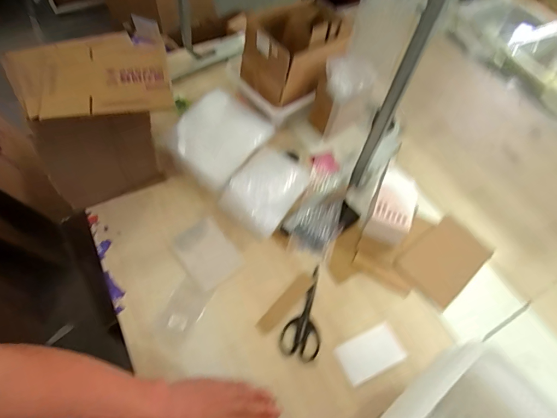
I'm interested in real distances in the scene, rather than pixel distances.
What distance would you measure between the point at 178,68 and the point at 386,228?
849 mm

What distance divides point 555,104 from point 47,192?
209.7cm

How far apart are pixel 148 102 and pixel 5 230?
37.78 inches

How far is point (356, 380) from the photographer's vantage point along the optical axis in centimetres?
67.9

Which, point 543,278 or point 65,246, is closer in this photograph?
point 543,278

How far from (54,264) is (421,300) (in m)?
1.28

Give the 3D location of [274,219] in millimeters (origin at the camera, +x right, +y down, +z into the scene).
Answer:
(-12, 24, 809)

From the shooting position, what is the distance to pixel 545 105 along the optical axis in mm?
1240

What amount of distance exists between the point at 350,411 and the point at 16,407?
1.742 ft

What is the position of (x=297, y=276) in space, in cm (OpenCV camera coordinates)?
(4.1, 15.1, 77.4)

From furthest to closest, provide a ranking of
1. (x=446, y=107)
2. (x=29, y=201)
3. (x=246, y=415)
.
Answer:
1. (x=29, y=201)
2. (x=446, y=107)
3. (x=246, y=415)

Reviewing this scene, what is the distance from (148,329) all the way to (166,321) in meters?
0.04

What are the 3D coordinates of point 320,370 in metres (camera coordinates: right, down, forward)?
(0.081, 0.319, 0.685)

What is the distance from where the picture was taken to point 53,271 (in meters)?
1.28

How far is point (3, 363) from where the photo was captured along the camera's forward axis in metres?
0.36

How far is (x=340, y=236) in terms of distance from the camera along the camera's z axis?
2.725 ft

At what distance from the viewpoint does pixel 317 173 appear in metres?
0.91

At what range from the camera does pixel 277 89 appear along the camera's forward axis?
901 millimetres

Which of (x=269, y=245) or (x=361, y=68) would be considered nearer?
(x=269, y=245)

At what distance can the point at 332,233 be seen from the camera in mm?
828

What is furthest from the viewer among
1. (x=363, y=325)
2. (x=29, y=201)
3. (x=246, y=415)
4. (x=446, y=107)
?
(x=29, y=201)

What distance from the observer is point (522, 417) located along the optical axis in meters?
0.56

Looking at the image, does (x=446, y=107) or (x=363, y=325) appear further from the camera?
(x=446, y=107)
